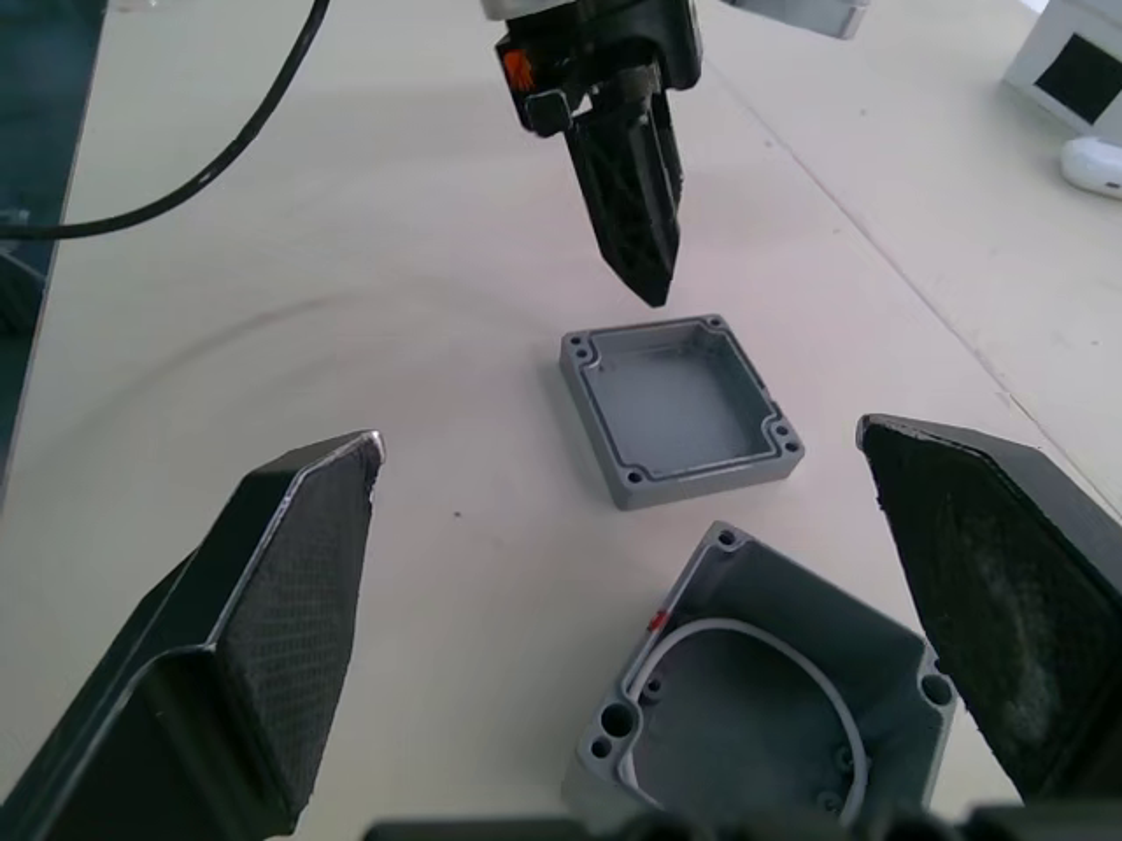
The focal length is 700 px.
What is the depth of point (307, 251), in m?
0.311
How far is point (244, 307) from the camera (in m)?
0.286
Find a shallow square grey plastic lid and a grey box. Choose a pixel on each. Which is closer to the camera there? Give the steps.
Shallow square grey plastic lid: at (684, 421), depth ~ 26.6 cm
Grey box: at (730, 734), depth ~ 19.5 cm
Compare the depths: 19.5 < 26.6
Closer: grey box
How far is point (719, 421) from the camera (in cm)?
26.9
